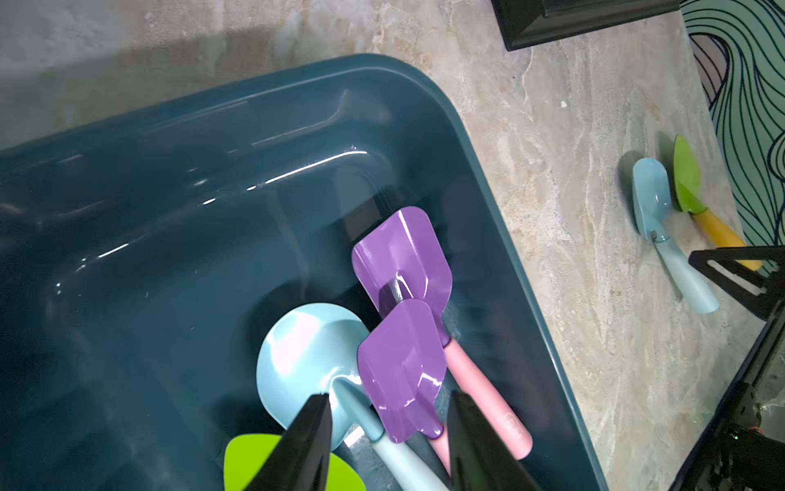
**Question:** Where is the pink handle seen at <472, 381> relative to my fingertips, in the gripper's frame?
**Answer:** Right by 6.5 cm; down by 9.4 cm; forward by 8.4 cm

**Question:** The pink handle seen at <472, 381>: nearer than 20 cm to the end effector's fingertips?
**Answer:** Yep

